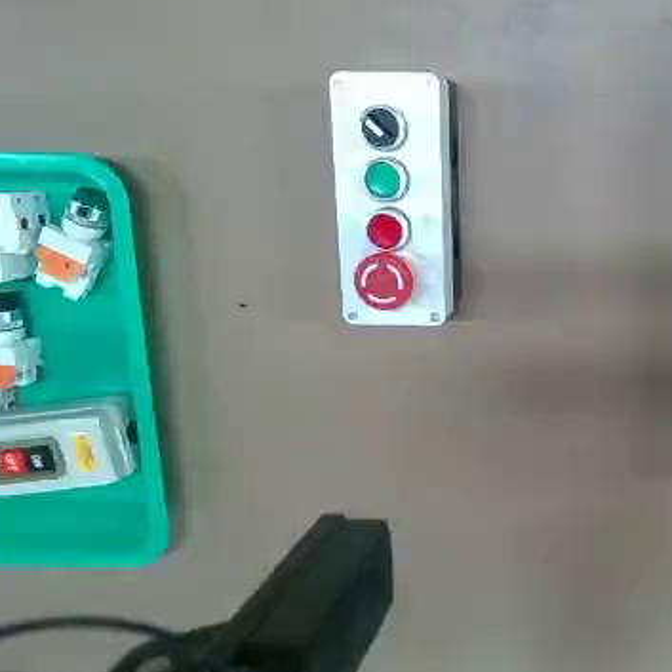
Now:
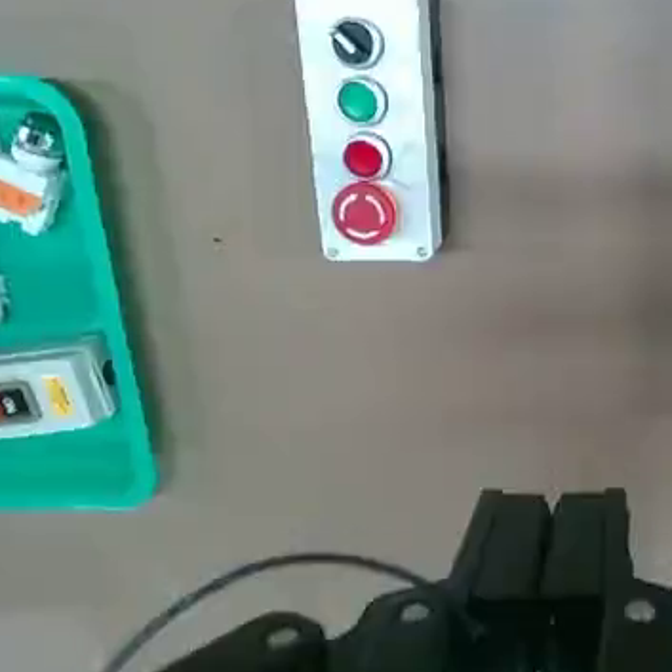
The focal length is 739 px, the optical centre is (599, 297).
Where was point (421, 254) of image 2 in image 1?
[434, 319]
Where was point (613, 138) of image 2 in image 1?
[614, 214]
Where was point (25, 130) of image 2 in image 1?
[76, 203]
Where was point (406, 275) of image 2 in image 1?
[420, 339]
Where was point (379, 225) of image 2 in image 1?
[397, 291]
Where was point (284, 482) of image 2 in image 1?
[293, 541]
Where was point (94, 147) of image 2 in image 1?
[137, 219]
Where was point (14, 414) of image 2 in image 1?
[40, 469]
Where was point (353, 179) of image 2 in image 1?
[375, 250]
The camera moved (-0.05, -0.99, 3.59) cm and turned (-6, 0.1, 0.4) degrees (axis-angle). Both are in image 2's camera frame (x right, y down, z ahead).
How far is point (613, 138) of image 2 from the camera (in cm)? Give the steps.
Same point in image 1: (614, 214)
Lens distortion: small
Corrected for the turn = (614, 214) rotated by (6, -0.1, -0.4) degrees = (612, 134)
Shift in y = 134 - 138 = -4 px, too small to triangulate
Depth by eye ≈ 51.4 cm
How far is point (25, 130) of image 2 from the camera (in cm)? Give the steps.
Same point in image 1: (76, 203)
Lens distortion: too large to triangulate
Depth by eye ≈ 48.8 cm
